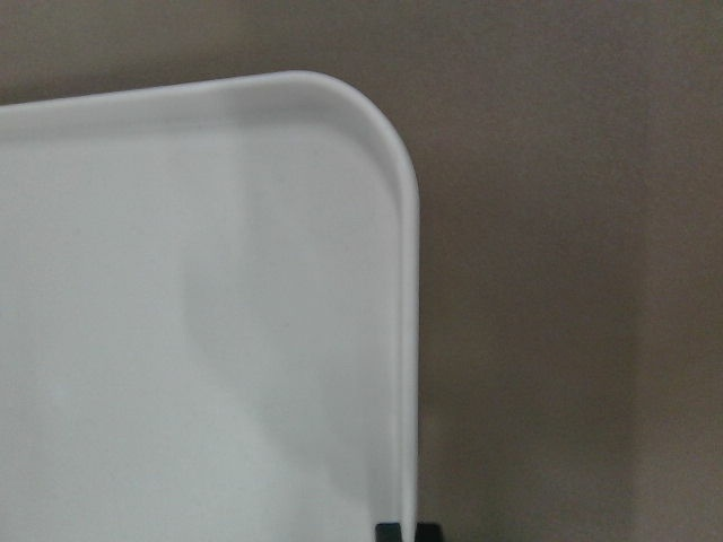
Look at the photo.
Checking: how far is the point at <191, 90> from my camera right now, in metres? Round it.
0.18
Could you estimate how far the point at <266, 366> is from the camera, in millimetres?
183
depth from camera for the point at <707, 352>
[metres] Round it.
0.16
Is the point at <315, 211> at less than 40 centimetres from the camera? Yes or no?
Yes.
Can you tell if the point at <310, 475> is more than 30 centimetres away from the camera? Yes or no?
No.
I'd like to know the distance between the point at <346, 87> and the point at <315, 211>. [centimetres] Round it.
4
